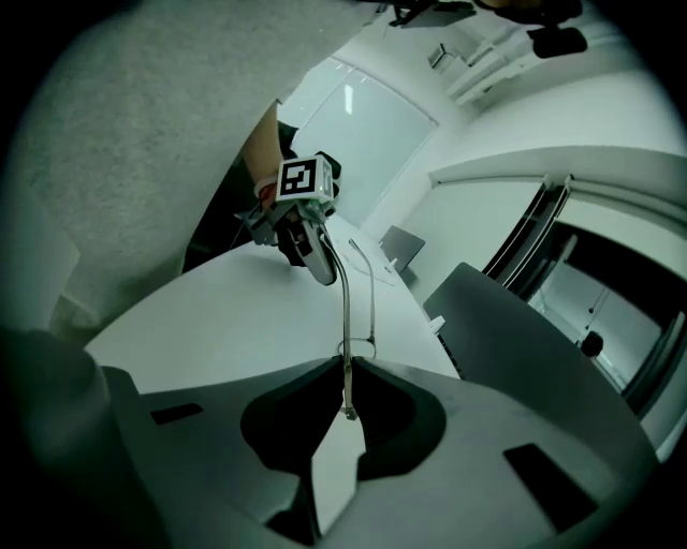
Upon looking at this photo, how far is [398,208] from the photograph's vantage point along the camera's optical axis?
70.85 inches

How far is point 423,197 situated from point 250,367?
213.9 cm

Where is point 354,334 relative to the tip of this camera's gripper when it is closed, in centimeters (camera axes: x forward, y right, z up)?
(17.1, 2.2, -5.0)

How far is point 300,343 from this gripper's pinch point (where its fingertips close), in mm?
108

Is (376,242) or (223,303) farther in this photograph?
(376,242)

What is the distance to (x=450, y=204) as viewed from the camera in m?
1.20

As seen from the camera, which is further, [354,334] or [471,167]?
[471,167]

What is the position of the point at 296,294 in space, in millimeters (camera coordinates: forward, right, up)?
(271, -85, -32)

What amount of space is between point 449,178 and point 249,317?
1.96 m

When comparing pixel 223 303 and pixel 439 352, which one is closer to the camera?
pixel 223 303

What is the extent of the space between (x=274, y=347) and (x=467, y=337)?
49.3cm

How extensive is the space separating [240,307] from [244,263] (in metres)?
0.10

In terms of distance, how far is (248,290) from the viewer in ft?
0.69

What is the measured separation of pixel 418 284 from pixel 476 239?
474 mm

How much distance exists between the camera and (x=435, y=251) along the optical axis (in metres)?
1.09

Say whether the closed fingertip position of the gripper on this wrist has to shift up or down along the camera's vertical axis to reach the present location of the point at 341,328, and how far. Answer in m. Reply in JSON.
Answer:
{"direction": "down", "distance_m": 0.037}

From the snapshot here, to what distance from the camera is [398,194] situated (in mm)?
1745

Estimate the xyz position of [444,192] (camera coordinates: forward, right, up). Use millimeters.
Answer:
(1370, 983, 836)

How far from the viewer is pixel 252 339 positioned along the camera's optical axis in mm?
159

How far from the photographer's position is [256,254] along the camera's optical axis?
0.28 metres

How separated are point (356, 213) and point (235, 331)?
1.92 meters

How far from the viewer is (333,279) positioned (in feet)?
0.82

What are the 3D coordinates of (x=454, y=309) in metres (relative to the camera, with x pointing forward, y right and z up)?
(0.484, 0.365, -0.113)

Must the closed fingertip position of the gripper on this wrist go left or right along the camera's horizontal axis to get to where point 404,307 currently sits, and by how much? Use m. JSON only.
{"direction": "right", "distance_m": 0.214}

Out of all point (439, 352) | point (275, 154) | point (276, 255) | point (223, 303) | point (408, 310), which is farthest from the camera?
point (408, 310)

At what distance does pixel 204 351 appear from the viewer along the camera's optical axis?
11.5cm

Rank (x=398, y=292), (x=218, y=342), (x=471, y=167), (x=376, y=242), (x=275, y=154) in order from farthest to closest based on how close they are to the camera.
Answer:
(x=376, y=242) → (x=471, y=167) → (x=398, y=292) → (x=275, y=154) → (x=218, y=342)
